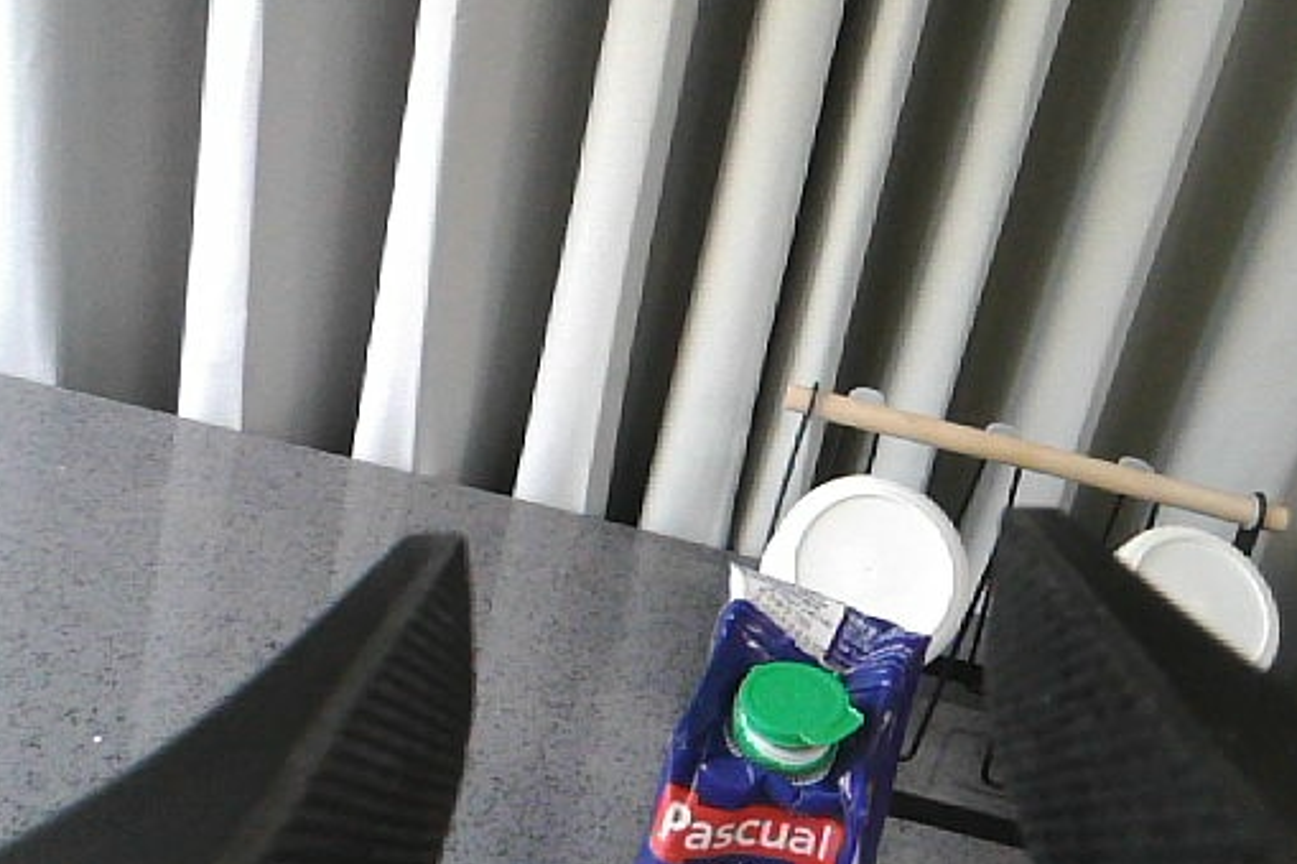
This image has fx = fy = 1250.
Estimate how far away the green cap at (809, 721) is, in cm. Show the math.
Physical size: about 3.3 cm
Opposite edges: (734, 703), (853, 733)
Size in the image = sqrt((853 - 734)^2 + (733 - 703)^2) = 123 px
Depth = focal length * physical size / size in the image = 1250 * 3.3 / 123 = 33.5 cm
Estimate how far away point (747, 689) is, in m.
0.350
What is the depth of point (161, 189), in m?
0.817
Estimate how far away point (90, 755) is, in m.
0.529
